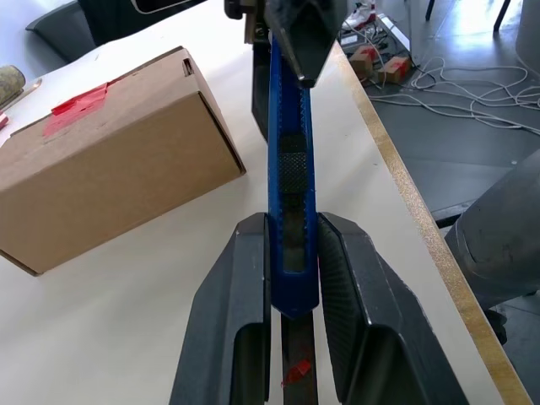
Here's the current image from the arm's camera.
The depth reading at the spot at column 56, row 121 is 229 mm.
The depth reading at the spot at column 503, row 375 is 96 mm.
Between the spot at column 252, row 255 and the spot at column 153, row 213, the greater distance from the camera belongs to the spot at column 153, row 213.
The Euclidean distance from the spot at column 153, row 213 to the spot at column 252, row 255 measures 156 mm.
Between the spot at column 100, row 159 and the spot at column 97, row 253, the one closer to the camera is the spot at column 100, row 159.
